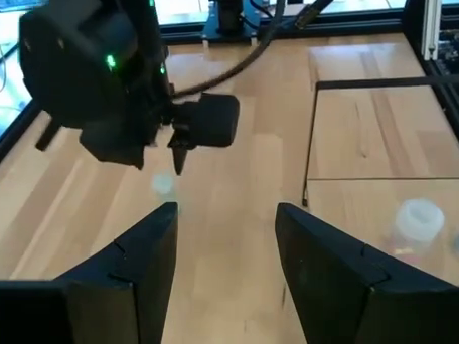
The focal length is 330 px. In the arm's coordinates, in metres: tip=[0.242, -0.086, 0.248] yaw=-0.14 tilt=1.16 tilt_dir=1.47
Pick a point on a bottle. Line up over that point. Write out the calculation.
Bottle: at (419, 223)
Where the gripper would land: below the picture
Gap right in the picture ≈ 0.160 m
Gap up in the picture ≈ 0.093 m
Picture right, in the arm's axes = (cos(yaw), sin(yaw)) = (cos(-0.14), sin(-0.14)) = (0.990, -0.140)
Picture up, in the arm's axes = (-sin(yaw), cos(yaw)) = (0.140, 0.990)
Move = gap right · picture right + gap up · picture up = 0.160 · (0.990, -0.140) + 0.093 · (0.140, 0.990) = (0.171, 0.070) m
Goal = tip + move = (0.242, -0.086) + (0.171, 0.070) = (0.413, -0.016) m
Length of the move = √(0.171² + 0.070²) = 0.185 m
Lined up before moving (within 0.02 m)? 0.185 ≥ 0.02, so no
